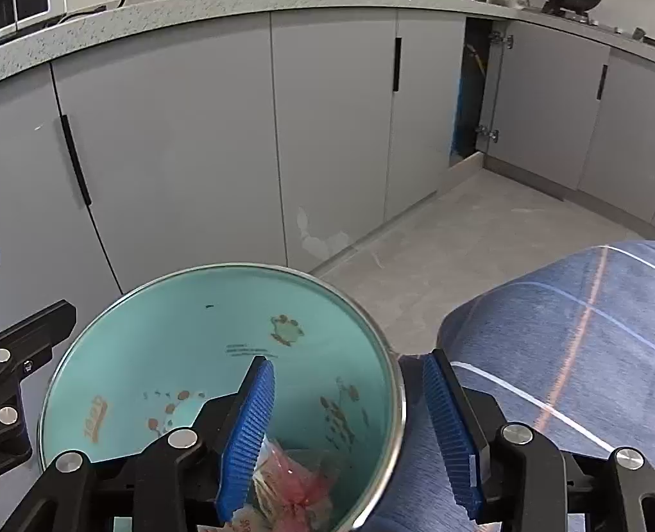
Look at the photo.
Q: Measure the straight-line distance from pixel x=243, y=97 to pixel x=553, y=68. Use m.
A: 1.317 m
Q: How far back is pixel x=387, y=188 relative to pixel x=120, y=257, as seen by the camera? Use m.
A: 0.549 m
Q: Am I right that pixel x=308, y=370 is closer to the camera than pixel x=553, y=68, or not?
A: Yes
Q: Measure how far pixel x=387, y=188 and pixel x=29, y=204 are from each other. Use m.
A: 0.957 m
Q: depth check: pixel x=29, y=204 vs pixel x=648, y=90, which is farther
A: Pixel x=648, y=90
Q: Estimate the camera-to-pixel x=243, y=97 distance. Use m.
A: 0.660 m
